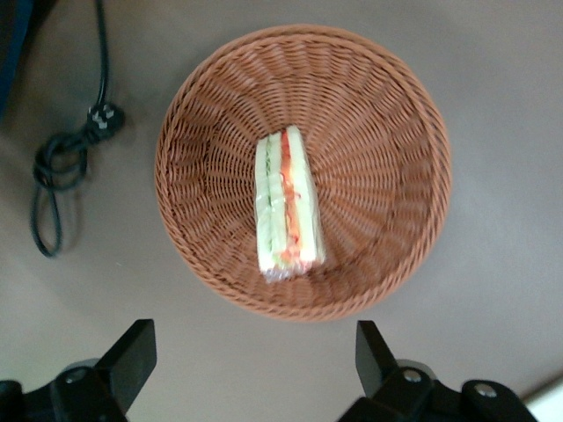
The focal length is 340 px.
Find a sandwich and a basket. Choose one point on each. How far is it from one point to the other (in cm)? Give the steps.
Sandwich: at (287, 204), depth ≈ 29.9 cm
Basket: at (400, 114), depth ≈ 32.9 cm
Offset across the image ≈ 14.1 cm
Depth offset = 32.9 − 29.9 = 3.0 cm
Total distance = √(offset across the image² + depth offset²) = √(14.1² + 3.0²) = 14.4 cm
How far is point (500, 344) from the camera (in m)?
0.395
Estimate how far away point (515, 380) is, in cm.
40.2
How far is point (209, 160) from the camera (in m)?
0.386
